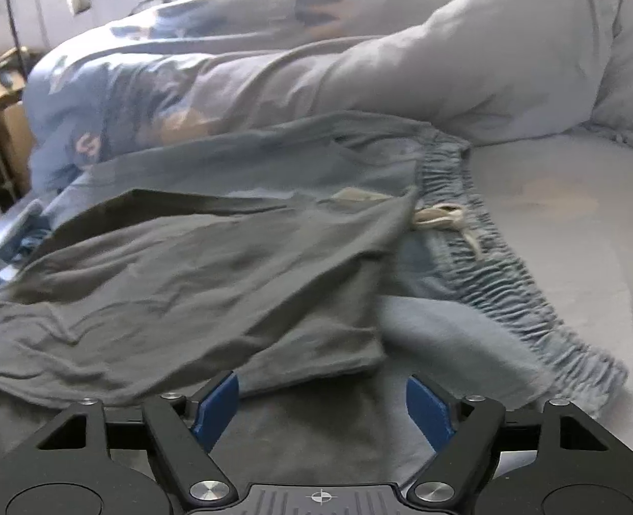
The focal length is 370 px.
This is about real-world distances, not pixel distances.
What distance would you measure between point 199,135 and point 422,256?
0.353m

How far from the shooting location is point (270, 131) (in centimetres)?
46.1

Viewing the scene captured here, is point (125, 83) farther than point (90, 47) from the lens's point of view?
No

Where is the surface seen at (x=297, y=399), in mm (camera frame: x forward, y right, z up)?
(182, -9, -70)

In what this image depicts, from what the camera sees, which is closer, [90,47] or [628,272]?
[628,272]

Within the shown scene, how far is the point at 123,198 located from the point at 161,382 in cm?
28.1

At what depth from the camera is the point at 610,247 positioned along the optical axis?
0.300 m

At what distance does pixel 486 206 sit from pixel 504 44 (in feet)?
0.798

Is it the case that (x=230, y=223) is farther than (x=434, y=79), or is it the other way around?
(x=434, y=79)

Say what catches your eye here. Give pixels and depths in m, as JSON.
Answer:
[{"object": "grey garment", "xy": [185, 293], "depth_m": 0.248}, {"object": "bed", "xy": [582, 232], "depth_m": 0.325}]

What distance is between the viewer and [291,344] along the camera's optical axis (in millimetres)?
205

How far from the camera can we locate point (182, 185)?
0.496 metres

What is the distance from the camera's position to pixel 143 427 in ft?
0.255

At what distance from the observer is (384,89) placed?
1.414ft

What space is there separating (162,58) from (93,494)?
64.1 cm

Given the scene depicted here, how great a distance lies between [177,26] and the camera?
24.51 inches

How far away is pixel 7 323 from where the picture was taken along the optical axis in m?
0.277

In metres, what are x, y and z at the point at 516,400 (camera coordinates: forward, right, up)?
(0.176, 0.107, -0.075)
